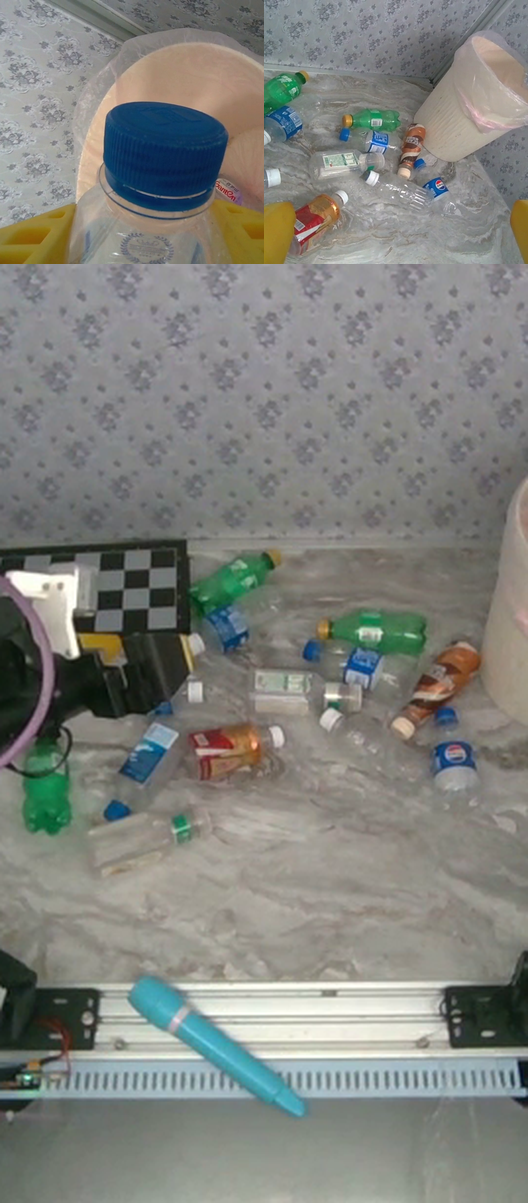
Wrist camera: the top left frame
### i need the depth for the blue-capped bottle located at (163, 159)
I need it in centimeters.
6.5 centimetres.

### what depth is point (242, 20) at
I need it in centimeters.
26.4 centimetres.

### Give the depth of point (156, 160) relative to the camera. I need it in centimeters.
6.5 centimetres.

